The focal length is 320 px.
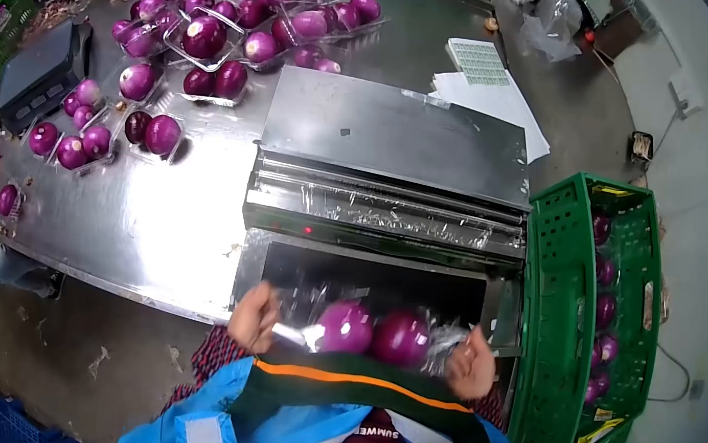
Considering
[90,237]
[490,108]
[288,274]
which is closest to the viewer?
[288,274]

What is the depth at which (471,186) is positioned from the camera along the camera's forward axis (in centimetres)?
51.8

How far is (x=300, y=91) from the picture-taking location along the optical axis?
0.509 metres

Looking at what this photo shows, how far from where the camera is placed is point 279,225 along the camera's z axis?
491 millimetres

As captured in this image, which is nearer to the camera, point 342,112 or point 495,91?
point 342,112

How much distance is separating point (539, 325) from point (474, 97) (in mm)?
595

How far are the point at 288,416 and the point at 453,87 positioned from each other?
32.55 inches

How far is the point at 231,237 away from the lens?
59.7 centimetres

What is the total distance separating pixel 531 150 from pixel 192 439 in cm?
89.3

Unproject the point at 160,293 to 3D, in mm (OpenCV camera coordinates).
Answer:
(-399, 159, 557)

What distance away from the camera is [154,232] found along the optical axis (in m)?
0.580

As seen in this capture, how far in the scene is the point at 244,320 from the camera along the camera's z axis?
14.81 inches

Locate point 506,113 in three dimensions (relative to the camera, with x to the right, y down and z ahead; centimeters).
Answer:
(43.5, -28.7, 76.8)

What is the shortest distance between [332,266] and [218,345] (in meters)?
0.222

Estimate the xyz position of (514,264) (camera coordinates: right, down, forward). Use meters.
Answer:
(0.302, 0.082, 0.529)

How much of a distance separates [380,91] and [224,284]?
47.2cm

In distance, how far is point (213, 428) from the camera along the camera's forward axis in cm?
17.2

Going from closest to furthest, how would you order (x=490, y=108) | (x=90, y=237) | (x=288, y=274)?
(x=288, y=274), (x=90, y=237), (x=490, y=108)

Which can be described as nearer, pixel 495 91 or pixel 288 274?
pixel 288 274

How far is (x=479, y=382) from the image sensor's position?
378 mm

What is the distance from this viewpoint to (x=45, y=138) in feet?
1.741

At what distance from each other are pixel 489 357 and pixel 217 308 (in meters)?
0.496

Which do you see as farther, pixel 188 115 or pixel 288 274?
pixel 188 115
